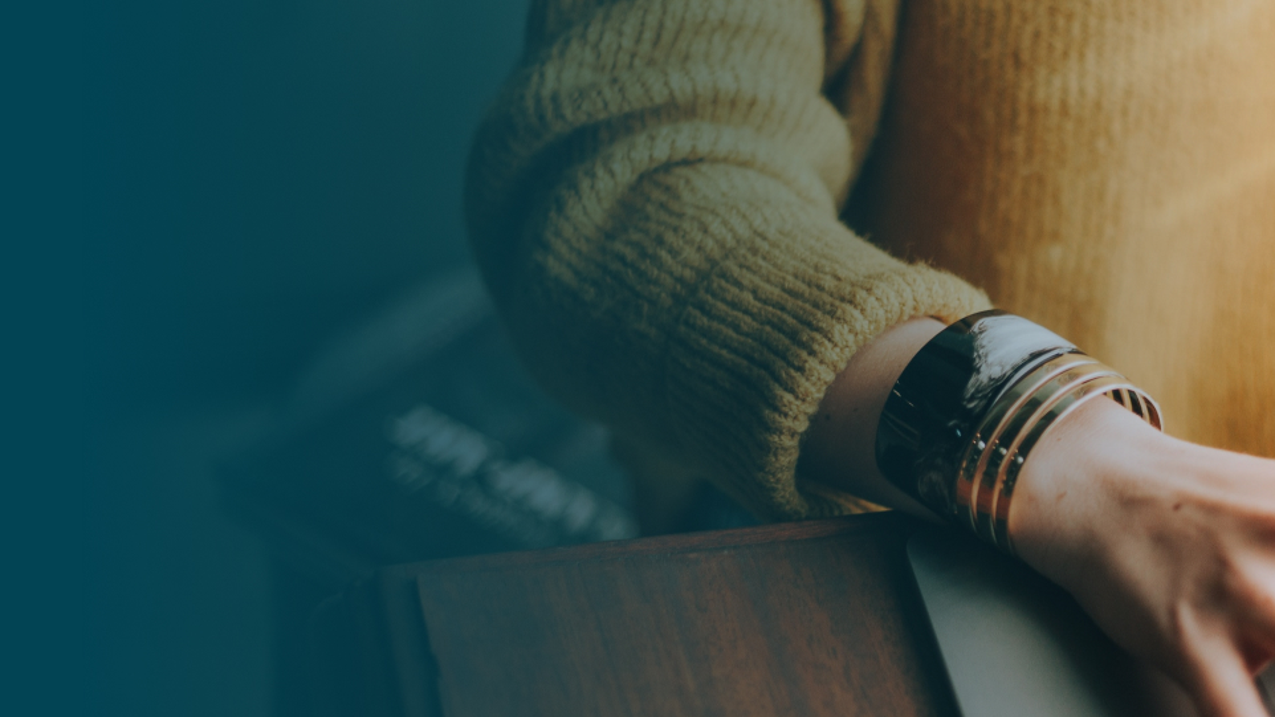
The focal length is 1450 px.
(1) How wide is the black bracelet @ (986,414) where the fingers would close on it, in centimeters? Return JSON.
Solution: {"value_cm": 6.3}
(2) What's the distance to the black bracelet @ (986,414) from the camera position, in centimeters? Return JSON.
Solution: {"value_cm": 39.3}
